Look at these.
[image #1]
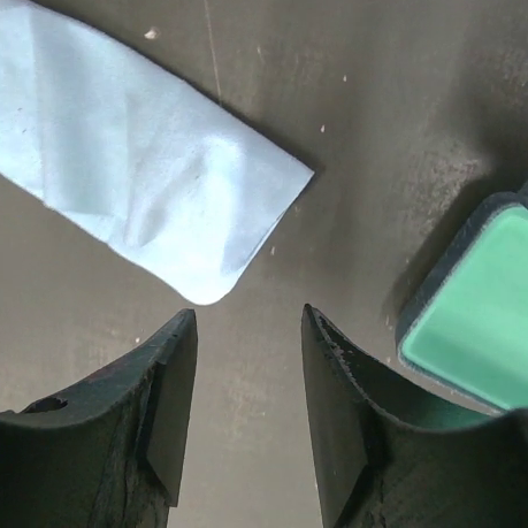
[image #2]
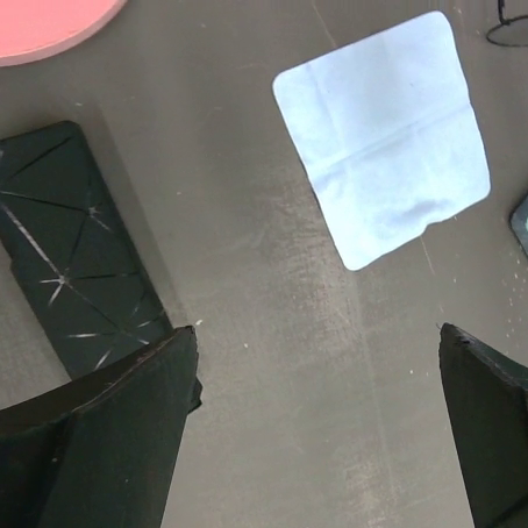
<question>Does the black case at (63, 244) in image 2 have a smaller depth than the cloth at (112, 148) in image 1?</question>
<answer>No.</answer>
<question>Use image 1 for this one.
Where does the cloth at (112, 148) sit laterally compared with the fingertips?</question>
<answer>Left by 0.051 metres.</answer>
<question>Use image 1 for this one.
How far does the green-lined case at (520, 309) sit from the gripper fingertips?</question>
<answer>About 0.095 metres.</answer>
